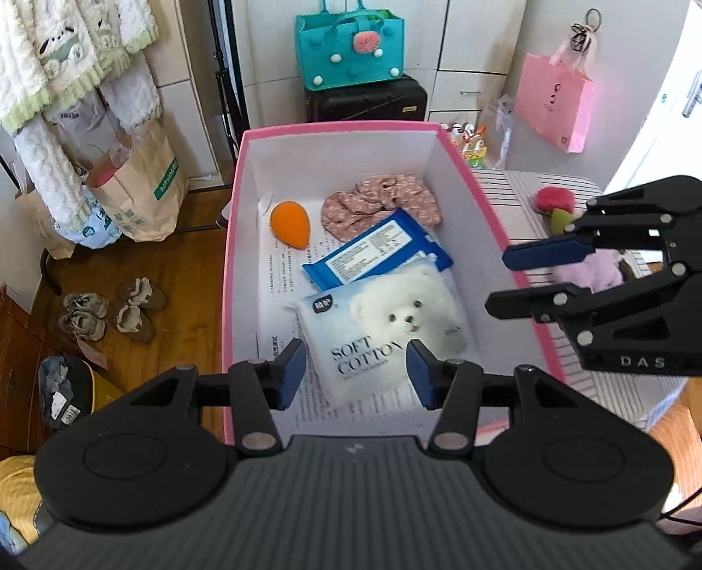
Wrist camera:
How far from the camera would you say the red pompom toy at (555,202) is, in millimeters?
Approx. 369 mm
Range to the blue wipes pack at (377,259), in millimeters?
Approx. 316 mm
Nearer to camera: point (191,14), or the orange sponge at (290,224)?
The orange sponge at (290,224)
how far is it the pink box at (231,263) to the floral pink scrunchie at (386,202)
In millimeters, please.
Approx. 192 mm
Depth reading at the pink bag at (555,101), in millimeters?
Approx. 798 mm
